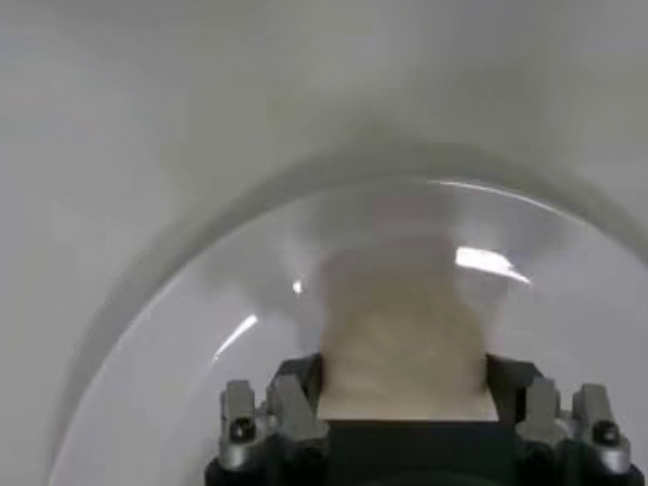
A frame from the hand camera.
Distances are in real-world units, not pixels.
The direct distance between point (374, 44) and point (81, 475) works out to 0.230 m.
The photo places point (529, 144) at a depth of 0.264 m.
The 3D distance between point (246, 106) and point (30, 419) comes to 0.170 m.
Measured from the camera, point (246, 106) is 0.263 m away.
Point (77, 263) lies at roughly 0.259 m from the camera.
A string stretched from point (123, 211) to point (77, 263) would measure 0.030 m.
